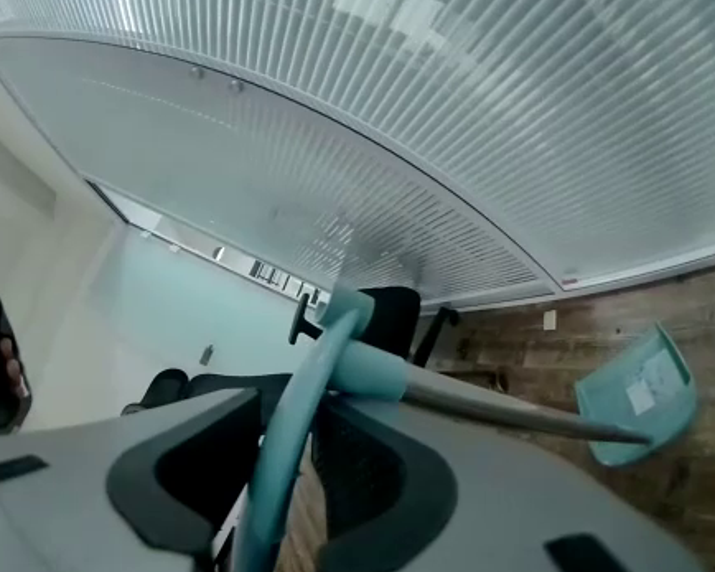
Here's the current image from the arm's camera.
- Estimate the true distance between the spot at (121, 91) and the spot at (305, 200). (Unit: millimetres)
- Approximately 672 mm.
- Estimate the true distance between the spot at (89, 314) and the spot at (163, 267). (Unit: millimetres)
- Approximately 864 mm.
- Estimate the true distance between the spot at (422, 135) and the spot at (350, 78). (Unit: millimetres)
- Approximately 173 mm.
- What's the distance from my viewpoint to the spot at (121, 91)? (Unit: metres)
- Approximately 0.382 m.
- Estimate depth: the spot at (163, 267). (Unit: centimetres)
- Approximately 182.1 cm.
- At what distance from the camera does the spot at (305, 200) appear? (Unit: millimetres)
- Approximately 747 mm.
